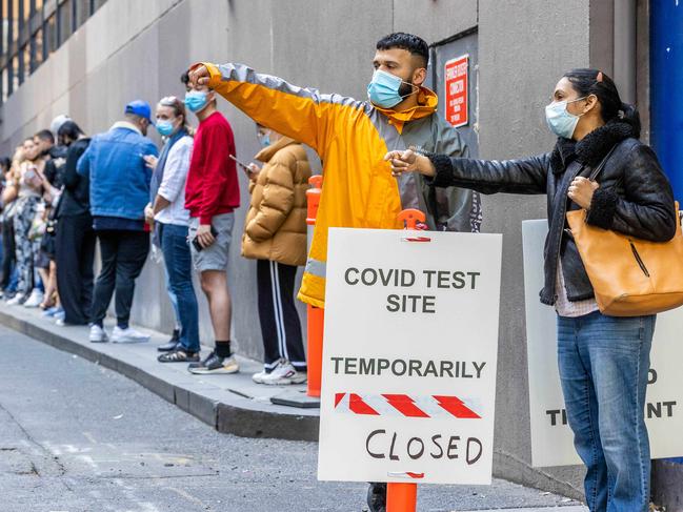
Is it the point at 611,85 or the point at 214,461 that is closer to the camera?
the point at 611,85

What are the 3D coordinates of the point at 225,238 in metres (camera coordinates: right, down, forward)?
(-0.85, -0.13, 15.35)

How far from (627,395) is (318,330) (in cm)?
571

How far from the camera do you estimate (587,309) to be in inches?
289

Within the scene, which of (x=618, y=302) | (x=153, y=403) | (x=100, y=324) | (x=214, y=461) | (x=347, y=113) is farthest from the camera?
(x=100, y=324)

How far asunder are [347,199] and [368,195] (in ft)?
0.37

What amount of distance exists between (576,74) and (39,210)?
63.3ft

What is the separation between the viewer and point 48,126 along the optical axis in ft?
129

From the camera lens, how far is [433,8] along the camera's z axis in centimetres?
1178

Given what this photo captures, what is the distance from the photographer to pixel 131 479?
1051 centimetres

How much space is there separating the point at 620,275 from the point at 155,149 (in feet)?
41.7

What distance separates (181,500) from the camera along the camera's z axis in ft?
31.8

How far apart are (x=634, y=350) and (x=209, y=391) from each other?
696 cm

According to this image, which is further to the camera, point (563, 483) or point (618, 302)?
point (563, 483)

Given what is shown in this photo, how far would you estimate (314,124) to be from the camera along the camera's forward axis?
8342 millimetres

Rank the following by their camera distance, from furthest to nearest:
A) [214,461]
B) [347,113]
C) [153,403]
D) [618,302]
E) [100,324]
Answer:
[100,324]
[153,403]
[214,461]
[347,113]
[618,302]

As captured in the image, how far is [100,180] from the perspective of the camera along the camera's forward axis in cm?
1899

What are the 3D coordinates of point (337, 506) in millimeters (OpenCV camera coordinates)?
(-19, 1158, 9632)

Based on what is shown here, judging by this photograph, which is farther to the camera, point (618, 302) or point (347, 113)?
point (347, 113)

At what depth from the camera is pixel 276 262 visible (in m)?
14.3

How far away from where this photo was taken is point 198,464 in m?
11.3

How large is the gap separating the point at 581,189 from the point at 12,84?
175 ft

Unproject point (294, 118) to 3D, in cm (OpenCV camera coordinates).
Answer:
(-19, -55, 824)
